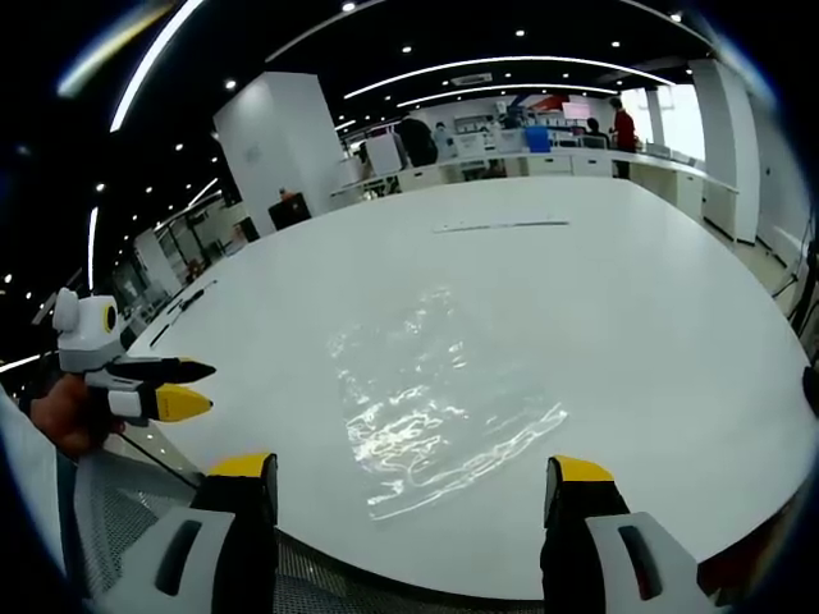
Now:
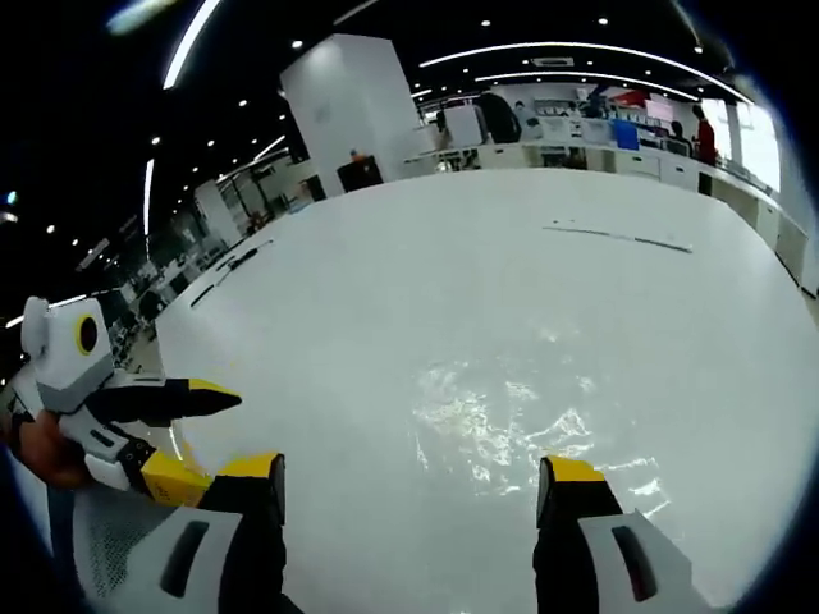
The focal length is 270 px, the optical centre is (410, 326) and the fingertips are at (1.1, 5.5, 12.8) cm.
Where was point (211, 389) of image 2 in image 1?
[197, 362]
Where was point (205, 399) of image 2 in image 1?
[192, 370]
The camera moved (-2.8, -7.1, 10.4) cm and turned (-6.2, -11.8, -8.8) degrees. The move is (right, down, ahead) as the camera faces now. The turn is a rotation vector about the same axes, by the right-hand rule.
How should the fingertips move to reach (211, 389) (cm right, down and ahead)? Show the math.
In image 1: (197, 362)
Lens distortion: too large to triangulate
Depth ~ 17.1 cm
Right of the camera ~ -16.1 cm
Down from the camera ~ 5.1 cm
Offset = (right, down, depth) - fingertips = (-16.1, 5.1, 17.1) - (1.1, 5.5, 12.8) = (-17.2, -0.4, 4.3) cm
Would closing now pinch that exact spot? no
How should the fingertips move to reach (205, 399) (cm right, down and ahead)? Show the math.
In image 1: (192, 370)
Lens distortion: too large to triangulate
Depth ~ 16.7 cm
Right of the camera ~ -16.7 cm
Down from the camera ~ 6.0 cm
Offset = (right, down, depth) - fingertips = (-16.7, 6.0, 16.7) - (1.1, 5.5, 12.8) = (-17.8, 0.5, 3.9) cm
Would closing now pinch that exact spot? no
